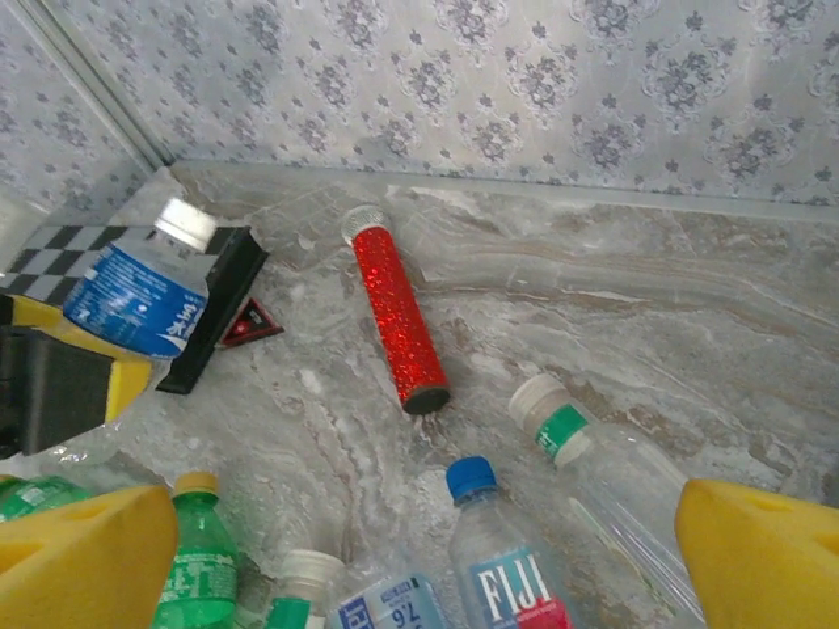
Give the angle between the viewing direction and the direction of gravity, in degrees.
40
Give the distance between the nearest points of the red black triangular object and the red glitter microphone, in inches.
3.6
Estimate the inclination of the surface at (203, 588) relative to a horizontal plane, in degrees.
53
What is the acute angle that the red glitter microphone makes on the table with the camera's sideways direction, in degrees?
72
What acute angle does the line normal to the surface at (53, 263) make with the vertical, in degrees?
1
